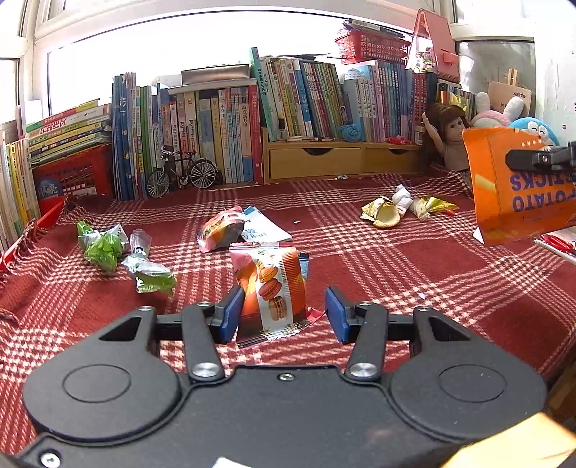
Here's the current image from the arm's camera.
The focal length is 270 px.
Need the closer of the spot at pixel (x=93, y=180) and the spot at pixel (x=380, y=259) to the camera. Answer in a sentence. That's the spot at pixel (x=380, y=259).
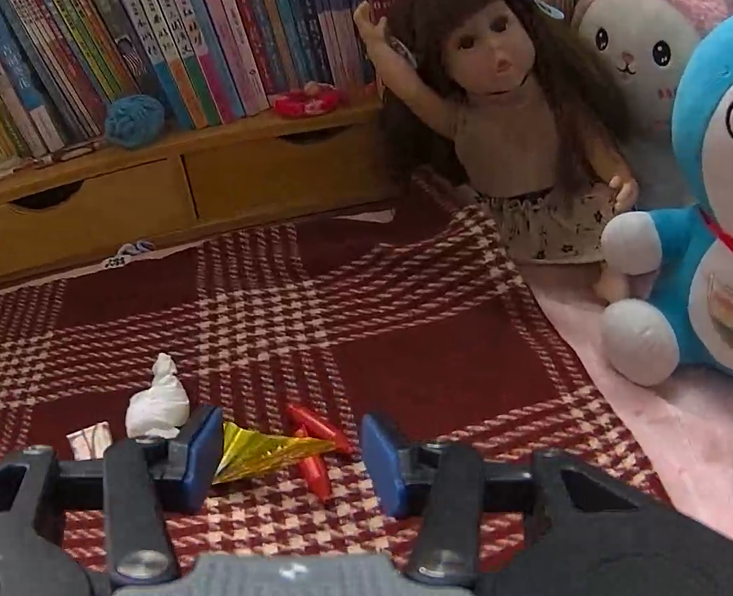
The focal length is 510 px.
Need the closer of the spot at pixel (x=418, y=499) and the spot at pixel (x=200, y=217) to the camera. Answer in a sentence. That's the spot at pixel (x=418, y=499).
